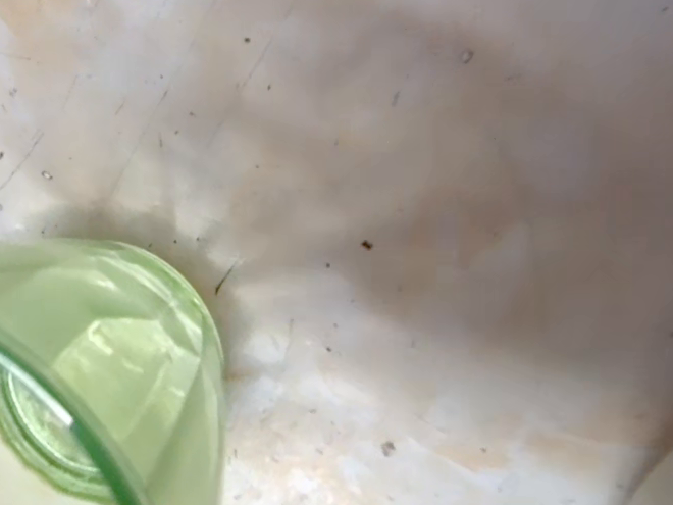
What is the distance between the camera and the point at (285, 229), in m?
0.159 m
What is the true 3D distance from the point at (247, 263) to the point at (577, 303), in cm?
7.0 cm
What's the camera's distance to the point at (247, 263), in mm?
160 mm
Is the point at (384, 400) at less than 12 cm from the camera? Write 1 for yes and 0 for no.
0
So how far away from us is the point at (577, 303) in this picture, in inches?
6.5 in
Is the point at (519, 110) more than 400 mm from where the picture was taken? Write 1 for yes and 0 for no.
0
